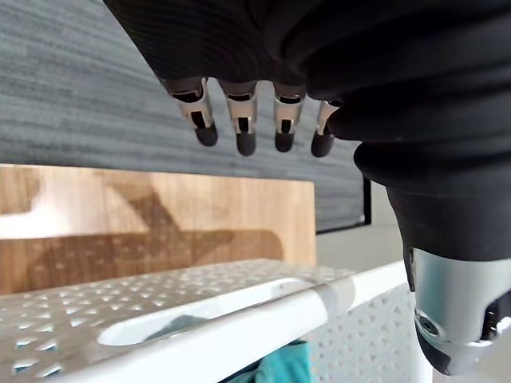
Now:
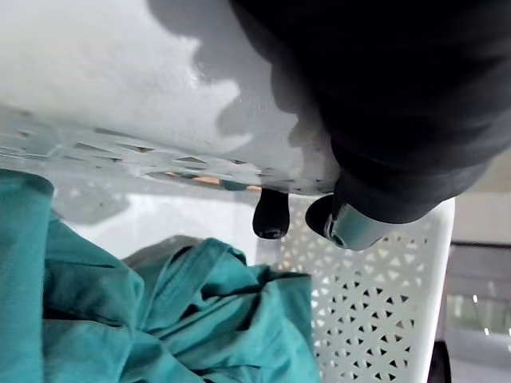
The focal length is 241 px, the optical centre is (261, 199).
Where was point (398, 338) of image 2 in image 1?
out of view
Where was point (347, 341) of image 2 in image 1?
out of view
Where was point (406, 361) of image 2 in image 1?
out of view
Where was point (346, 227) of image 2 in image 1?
on the gripper
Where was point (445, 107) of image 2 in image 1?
on the gripper
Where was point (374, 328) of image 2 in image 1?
out of view
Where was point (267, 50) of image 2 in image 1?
moved
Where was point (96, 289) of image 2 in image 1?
out of view
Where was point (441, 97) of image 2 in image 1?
on the gripper
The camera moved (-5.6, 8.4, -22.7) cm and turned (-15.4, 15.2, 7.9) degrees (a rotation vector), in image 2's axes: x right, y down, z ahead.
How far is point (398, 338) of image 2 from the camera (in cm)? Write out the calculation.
In image 1: out of view, so can't triangulate
Depth ≈ 19.2 cm
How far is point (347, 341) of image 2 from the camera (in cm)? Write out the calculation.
In image 1: out of view, so can't triangulate
Depth ≈ 21.5 cm
